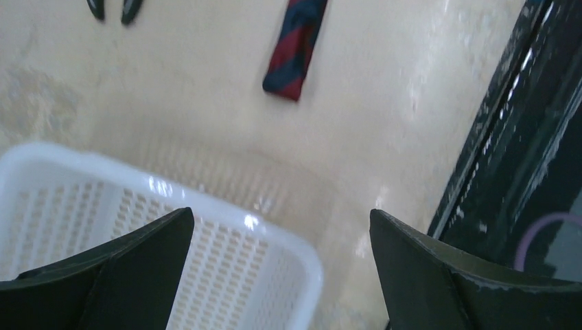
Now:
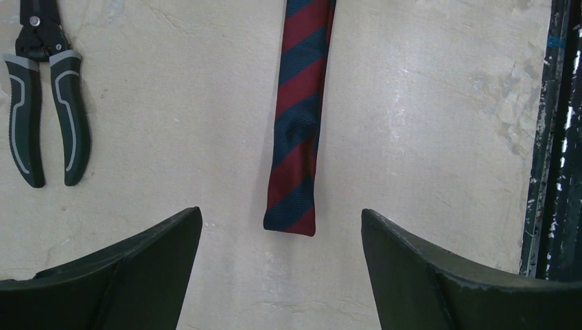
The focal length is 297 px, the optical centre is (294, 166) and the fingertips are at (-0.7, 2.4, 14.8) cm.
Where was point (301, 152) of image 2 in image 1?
[299, 33]
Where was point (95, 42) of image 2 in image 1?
out of view
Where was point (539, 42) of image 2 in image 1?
out of view
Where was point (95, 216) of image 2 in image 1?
[138, 54]
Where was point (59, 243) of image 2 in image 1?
[108, 68]
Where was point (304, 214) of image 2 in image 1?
[293, 81]
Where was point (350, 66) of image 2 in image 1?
out of view
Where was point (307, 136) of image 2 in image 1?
[307, 23]
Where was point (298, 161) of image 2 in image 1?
[295, 40]
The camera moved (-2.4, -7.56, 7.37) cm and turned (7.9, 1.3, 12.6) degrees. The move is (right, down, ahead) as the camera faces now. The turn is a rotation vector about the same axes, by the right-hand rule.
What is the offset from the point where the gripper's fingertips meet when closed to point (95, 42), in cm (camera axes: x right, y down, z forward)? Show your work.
Same point in image 1: out of view, so can't triangulate
Estimated depth ≈ 23.7 cm
Right of the camera ≈ -16.2 cm
Down from the camera ≈ -10.0 cm
From the fingertips = (right, down, depth) - fingertips = (-16.2, -10.0, 23.7) - (-0.7, 2.4, 14.8) = (-15.5, -12.4, 8.9) cm
If I closed now, would that point be between the fingertips? no
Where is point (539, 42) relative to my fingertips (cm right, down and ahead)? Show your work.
Same point in image 1: out of view, so can't triangulate
Estimated depth ≈ 24.3 cm
Right of the camera ≈ 20.3 cm
Down from the camera ≈ -10.2 cm
From the fingertips = (right, down, depth) - fingertips = (20.3, -10.2, 24.3) - (-0.7, 2.4, 14.8) = (21.0, -12.6, 9.5) cm
If I closed now, would that point be between the fingertips? no
